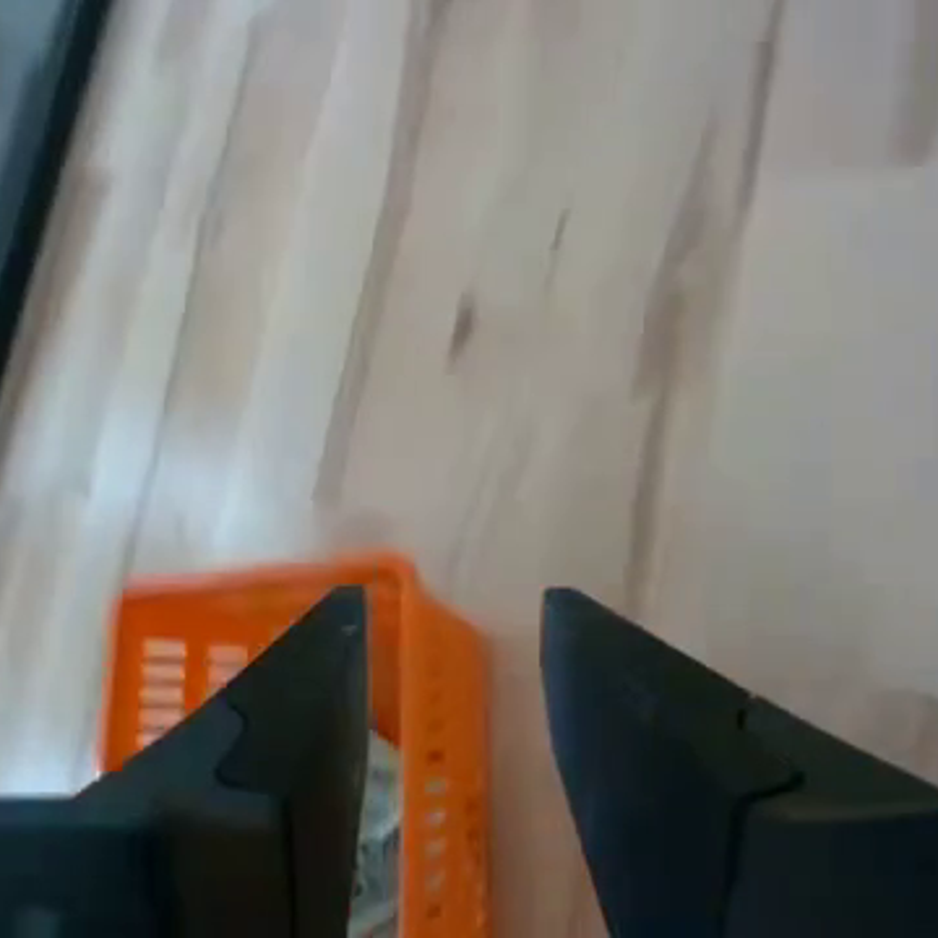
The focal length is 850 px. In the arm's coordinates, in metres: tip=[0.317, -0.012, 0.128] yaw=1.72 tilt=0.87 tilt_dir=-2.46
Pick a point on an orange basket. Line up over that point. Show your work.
Orange basket: at (212, 616)
Where the gripper would land: (688, 708)
Gap right in the image ≈ -0.136 m
Gap up in the image ≈ 0.034 m
Image right, in the arm's axes = (cos(yaw), sin(yaw)) = (cos(1.72), sin(1.72)) = (-0.149, 0.989)
Image up, in the arm's axes = (-sin(yaw), cos(yaw)) = (-0.989, -0.149)
Move = gap right · image right + gap up · image up = -0.136 · (-0.149, 0.989) + 0.034 · (-0.989, -0.149) = (-0.013, -0.140) m
New position = tip + move = (0.317, -0.012) + (-0.013, -0.140) = (0.304, -0.152) m
Distance to move = √((-0.013)² + (-0.140)²) = 0.141 m
Lined up already (within 0.02 m)? 0.141 ≥ 0.02, so no
